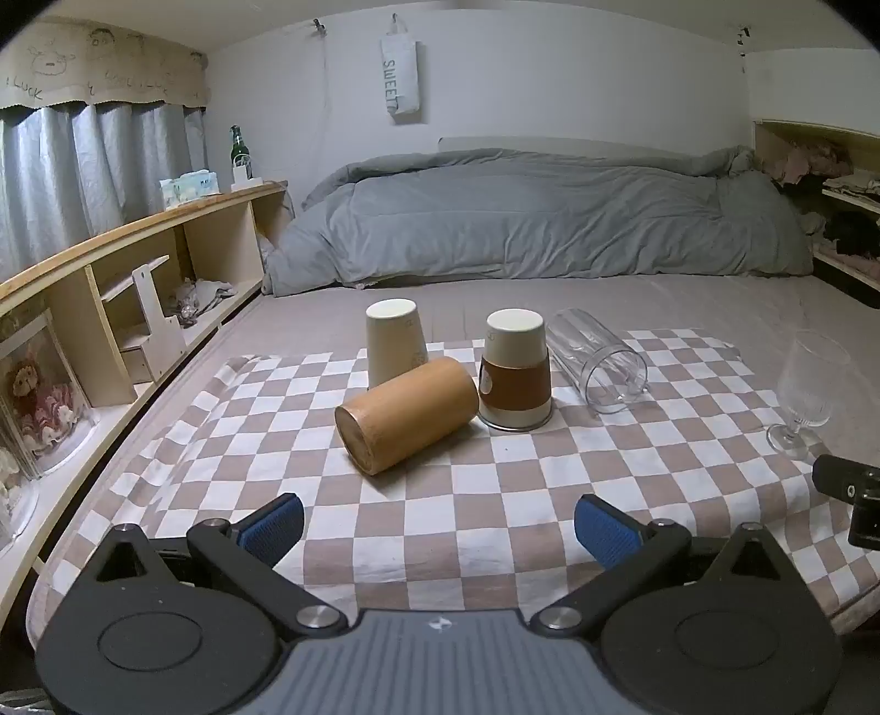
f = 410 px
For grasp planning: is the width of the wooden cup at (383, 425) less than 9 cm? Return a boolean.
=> True
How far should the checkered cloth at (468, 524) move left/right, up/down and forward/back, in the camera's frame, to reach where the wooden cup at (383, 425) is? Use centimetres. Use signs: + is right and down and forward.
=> (-6.8, -7.4, 3.1)
